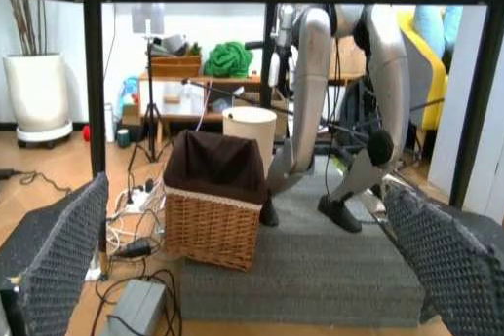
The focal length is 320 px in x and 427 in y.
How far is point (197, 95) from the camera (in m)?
2.26
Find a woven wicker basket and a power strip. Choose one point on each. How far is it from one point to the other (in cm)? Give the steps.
Woven wicker basket: at (210, 229), depth ≈ 98.8 cm
Power strip: at (138, 309), depth ≈ 97.1 cm
Difference in the image plane ≈ 28.6 cm
Depth difference = 98.8 − 97.1 = 1.7 cm
Distance = √(difference in the image plane² + depth difference²) = √(28.6² + 1.7²) = 28.7 cm
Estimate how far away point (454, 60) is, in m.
1.71
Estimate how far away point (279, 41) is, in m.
1.10
